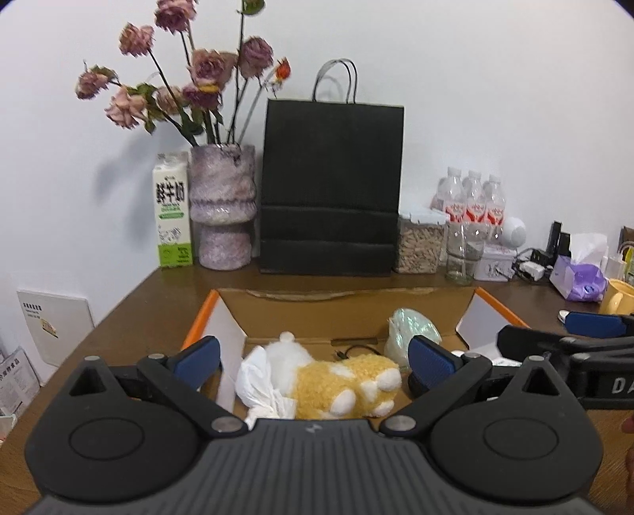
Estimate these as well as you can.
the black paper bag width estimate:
25.4cm
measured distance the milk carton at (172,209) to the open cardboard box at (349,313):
41.0cm
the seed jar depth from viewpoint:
56.3cm
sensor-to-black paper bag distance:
52.0cm
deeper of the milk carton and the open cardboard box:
The milk carton
